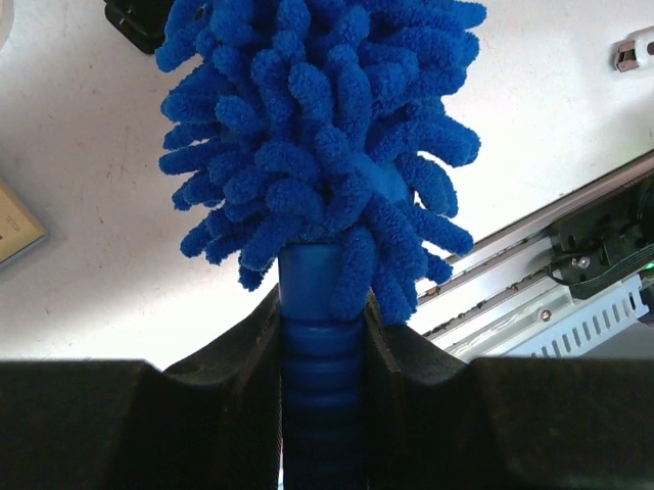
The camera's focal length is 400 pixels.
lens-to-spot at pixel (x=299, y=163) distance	9.7 centimetres
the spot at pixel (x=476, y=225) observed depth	30.5 centimetres
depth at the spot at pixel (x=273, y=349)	9.4 centimetres
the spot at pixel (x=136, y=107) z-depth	24.0 centimetres
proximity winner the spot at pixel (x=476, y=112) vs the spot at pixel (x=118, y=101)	The spot at pixel (x=118, y=101)
